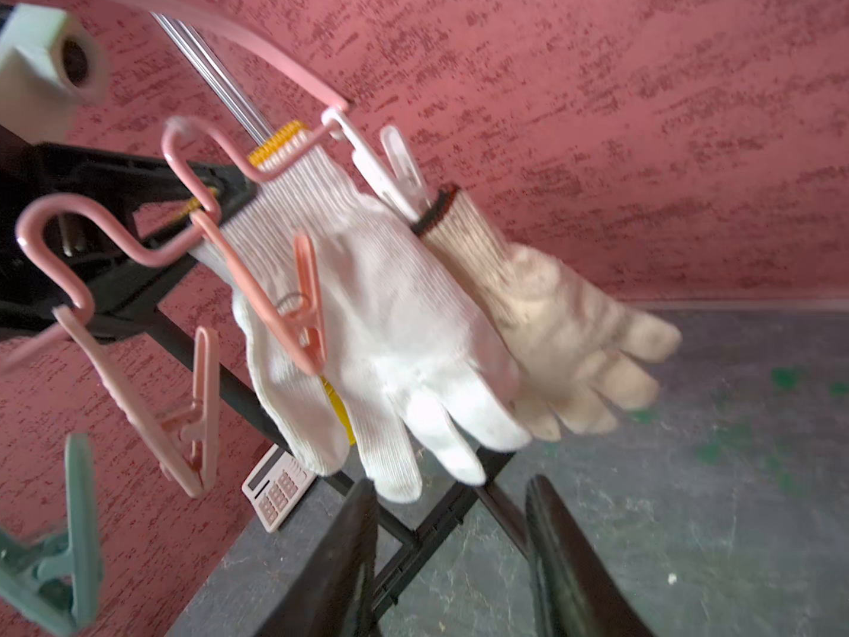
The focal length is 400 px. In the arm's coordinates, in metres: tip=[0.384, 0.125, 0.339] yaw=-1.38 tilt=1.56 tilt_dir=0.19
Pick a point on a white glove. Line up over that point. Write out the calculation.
White glove: at (379, 308)
Going straight down, the gripper lands: below the image
Offset right in the image ~ -0.038 m
Offset up in the image ~ 0.105 m
Image right, in the arm's axes = (cos(yaw), sin(yaw)) = (cos(-1.38), sin(-1.38)) = (0.190, -0.982)
Image up, in the arm's axes = (-sin(yaw), cos(yaw)) = (0.982, 0.190)
Move = offset right * image right + offset up * image up = -0.038 * (0.190, -0.982) + 0.105 * (0.982, 0.190) = (0.096, 0.057) m
Goal = tip + move = (0.384, 0.125) + (0.096, 0.057) = (0.480, 0.182) m
Distance to move = sqrt(0.096**2 + 0.057**2) = 0.112 m
Lined up before the move (within 0.02 m)? 0.112 >= 0.02, so no
